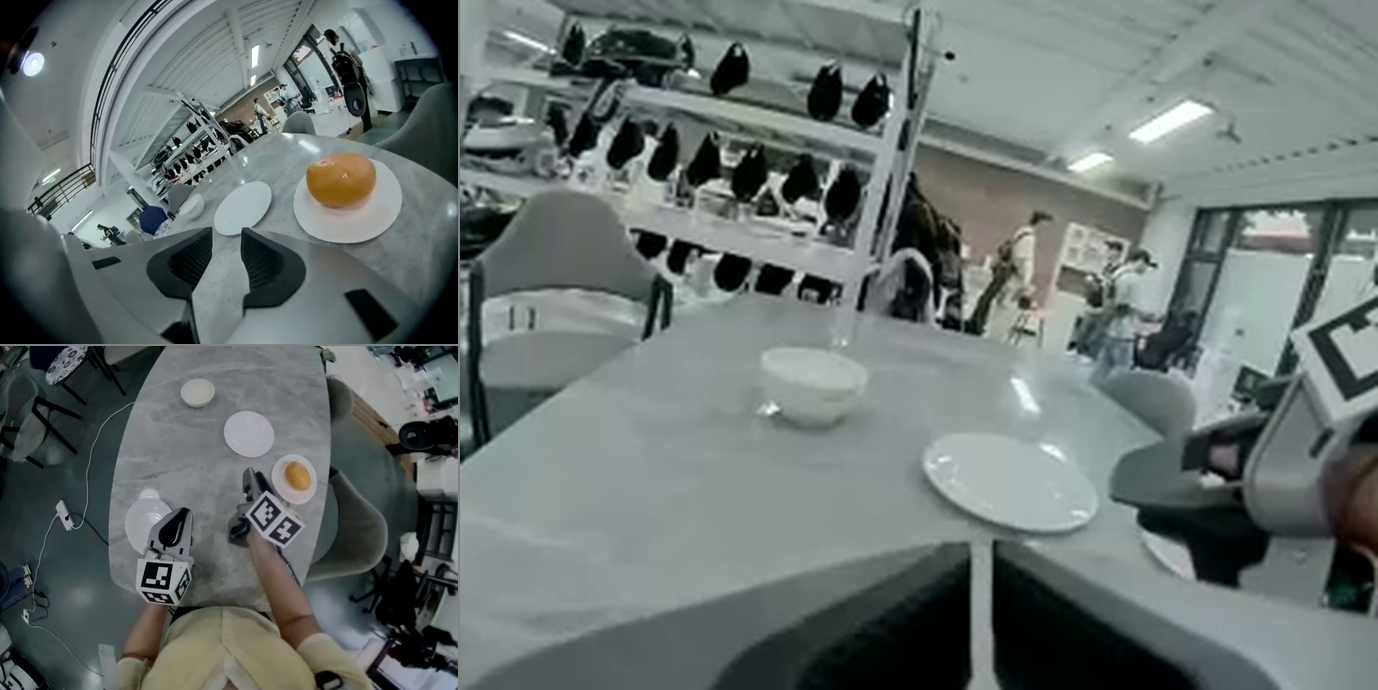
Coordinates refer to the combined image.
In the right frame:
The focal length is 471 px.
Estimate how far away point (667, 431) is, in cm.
32.5
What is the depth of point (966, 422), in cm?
52.3
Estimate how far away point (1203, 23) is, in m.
2.35
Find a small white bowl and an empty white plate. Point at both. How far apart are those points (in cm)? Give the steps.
Small white bowl: pixel (812, 387), depth ~ 38.5 cm
Empty white plate: pixel (1012, 481), depth ~ 40.2 cm
Offset across the image ~ 19.1 cm
Depth offset = 40.2 - 38.5 = 1.7 cm
Straight-line distance = sqrt(offset across the image**2 + depth offset**2) = sqrt(19.1**2 + 1.7**2) = 19.2 cm
